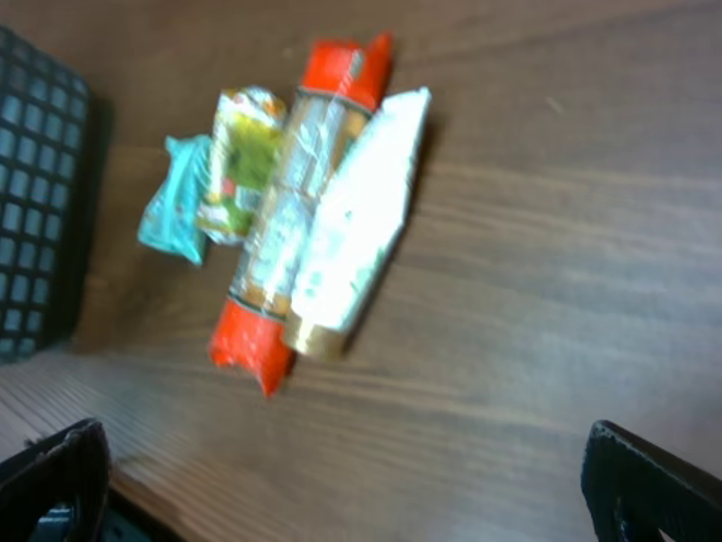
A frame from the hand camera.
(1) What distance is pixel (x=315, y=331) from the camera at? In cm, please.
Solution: 35.8cm
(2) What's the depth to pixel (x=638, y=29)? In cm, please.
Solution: 33.0cm
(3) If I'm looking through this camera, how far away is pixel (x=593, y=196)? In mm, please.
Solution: 326mm
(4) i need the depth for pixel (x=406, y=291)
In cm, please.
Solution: 37.8cm
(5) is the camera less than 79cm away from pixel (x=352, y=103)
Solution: Yep
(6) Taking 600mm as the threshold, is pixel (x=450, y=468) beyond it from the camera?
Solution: Nope
